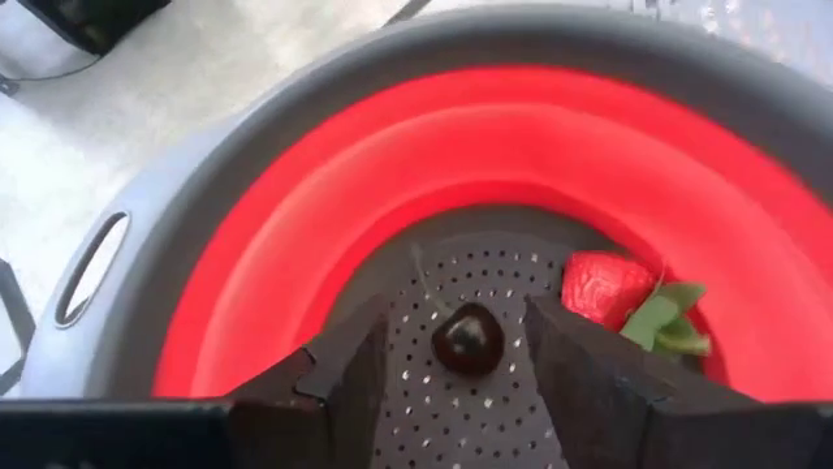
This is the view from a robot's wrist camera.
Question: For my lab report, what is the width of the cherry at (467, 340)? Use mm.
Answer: 25 mm

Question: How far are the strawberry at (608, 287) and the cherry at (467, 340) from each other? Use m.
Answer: 0.051 m

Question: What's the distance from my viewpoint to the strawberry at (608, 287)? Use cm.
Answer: 13.3 cm

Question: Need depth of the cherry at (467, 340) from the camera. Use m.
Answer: 0.152 m

